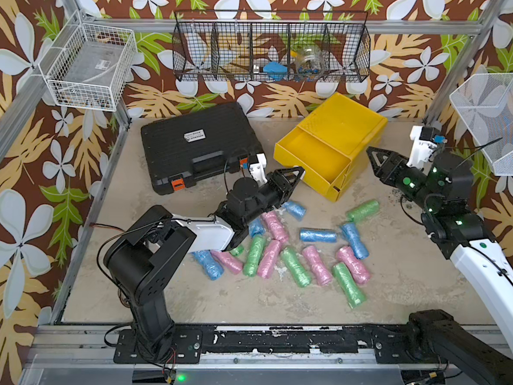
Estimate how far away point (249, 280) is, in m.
0.86
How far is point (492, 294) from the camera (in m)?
0.47
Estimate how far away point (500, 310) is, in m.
0.46
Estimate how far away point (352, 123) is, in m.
0.92
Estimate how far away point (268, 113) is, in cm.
126.3
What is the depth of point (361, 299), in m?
0.81
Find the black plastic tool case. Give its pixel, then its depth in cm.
(183, 151), 105.7 cm
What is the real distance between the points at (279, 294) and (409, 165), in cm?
46.9
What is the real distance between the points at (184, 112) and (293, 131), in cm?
52.8
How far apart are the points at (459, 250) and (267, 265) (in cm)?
47.9
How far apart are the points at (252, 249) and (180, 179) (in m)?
0.31
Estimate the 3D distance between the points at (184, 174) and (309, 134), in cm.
40.6
